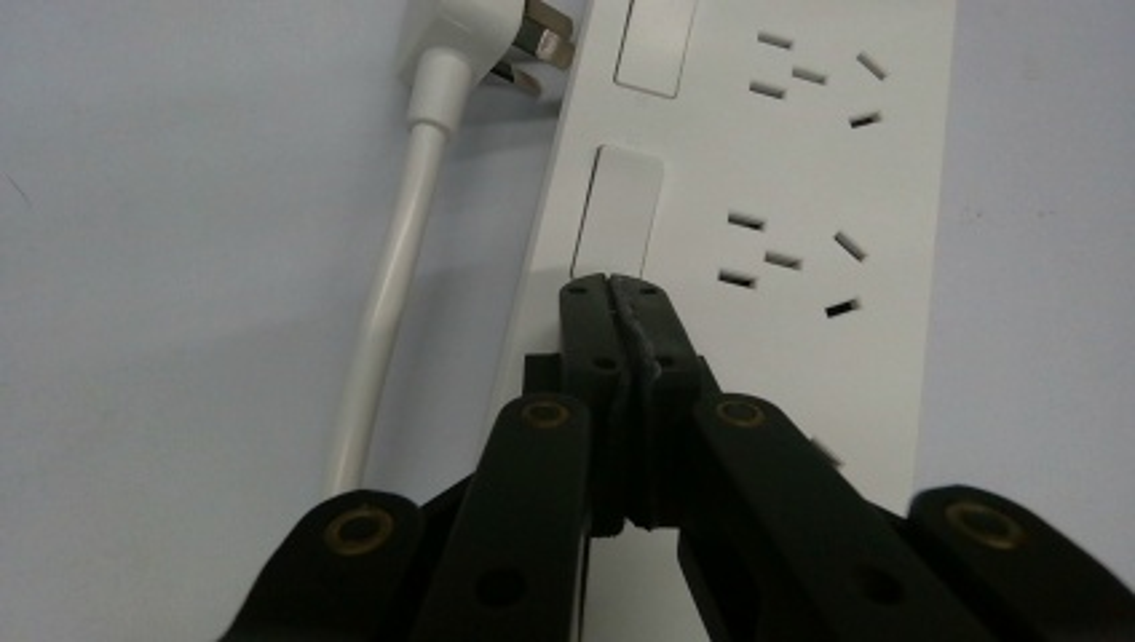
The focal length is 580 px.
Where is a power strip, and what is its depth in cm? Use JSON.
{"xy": [745, 167], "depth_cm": 12.3}
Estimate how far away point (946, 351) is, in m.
0.148
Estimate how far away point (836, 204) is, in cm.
12.4
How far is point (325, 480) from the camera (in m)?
0.107
